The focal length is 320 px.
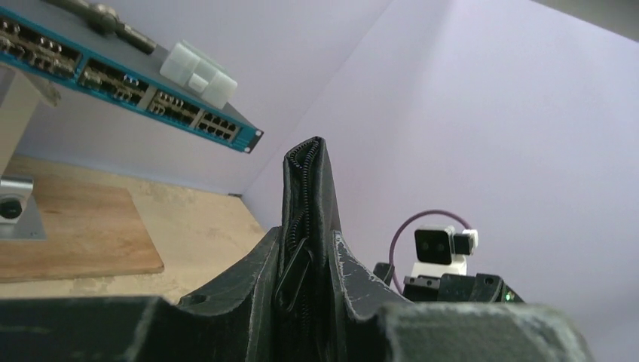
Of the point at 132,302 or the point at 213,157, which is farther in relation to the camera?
the point at 213,157

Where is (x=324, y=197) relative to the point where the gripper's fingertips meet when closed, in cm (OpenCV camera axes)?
(0.8, -1.9, -1.7)

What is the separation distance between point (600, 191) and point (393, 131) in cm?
47.1

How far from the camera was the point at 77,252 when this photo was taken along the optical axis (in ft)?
1.592

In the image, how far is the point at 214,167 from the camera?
3.096 ft

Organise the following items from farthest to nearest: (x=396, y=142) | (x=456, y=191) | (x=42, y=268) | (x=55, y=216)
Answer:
(x=396, y=142) → (x=456, y=191) → (x=55, y=216) → (x=42, y=268)

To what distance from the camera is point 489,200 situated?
751 mm

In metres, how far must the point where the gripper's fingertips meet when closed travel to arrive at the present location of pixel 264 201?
0.944

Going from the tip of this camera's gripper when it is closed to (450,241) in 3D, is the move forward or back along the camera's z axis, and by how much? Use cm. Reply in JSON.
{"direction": "forward", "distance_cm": 21.0}

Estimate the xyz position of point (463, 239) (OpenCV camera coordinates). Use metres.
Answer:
(0.153, 0.061, 0.356)

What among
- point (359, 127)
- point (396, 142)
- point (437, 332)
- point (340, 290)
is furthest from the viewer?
point (359, 127)

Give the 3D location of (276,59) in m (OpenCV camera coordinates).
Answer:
(-0.124, -0.319, 0.826)

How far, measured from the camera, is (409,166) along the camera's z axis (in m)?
0.855

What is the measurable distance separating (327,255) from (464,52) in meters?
0.893

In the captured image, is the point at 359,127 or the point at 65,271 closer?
the point at 65,271

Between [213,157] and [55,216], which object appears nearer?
[55,216]

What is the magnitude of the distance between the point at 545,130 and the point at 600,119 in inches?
3.83

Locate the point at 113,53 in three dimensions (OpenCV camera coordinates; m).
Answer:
(-0.220, -0.136, 0.334)

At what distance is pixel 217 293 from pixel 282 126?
37.83 inches

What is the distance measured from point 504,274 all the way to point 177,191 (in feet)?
2.663

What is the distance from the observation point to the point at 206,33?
2.190ft

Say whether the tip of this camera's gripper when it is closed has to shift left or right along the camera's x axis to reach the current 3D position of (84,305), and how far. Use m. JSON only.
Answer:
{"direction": "left", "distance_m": 0.017}

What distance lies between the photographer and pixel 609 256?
24.89 inches

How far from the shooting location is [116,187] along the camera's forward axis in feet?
2.179

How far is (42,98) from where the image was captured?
1.213ft

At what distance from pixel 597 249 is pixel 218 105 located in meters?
0.759

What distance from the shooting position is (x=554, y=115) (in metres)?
0.716
